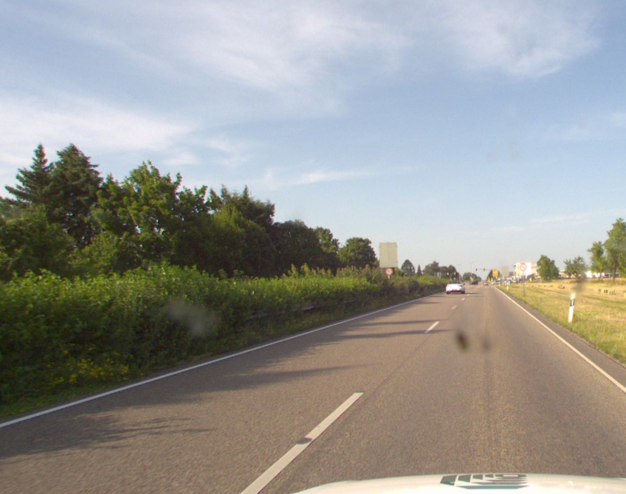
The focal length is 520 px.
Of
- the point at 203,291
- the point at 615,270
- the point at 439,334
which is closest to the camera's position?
the point at 203,291

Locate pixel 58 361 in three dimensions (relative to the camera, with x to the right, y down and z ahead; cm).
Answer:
(-360, 174, 938)

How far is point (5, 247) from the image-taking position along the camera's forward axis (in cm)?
3439

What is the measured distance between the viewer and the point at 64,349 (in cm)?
941

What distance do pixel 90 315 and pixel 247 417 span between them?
14.2 ft

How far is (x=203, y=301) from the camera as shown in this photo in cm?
1309

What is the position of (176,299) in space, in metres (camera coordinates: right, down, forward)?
(-2.60, 1.10, 12.16)

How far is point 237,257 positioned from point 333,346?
43.2 m

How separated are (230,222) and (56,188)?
14.9 metres

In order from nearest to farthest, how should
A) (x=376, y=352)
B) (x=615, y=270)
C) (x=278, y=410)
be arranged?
(x=278, y=410), (x=376, y=352), (x=615, y=270)

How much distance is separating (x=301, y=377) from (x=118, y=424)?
2836mm

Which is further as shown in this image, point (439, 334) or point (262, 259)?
point (262, 259)

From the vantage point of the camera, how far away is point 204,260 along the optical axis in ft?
172

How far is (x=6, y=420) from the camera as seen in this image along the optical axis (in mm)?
7220

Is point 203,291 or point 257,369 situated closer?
point 257,369

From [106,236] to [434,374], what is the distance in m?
40.0

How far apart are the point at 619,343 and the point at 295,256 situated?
63721 mm

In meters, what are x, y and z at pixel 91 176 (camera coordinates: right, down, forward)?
(-15.42, -5.02, 46.58)

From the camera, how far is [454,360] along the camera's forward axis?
30.6 feet

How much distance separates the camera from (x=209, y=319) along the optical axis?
12.9 meters

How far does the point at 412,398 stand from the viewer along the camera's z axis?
653 cm

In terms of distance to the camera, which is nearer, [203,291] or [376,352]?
[376,352]

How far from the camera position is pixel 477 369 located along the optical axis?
8356 millimetres
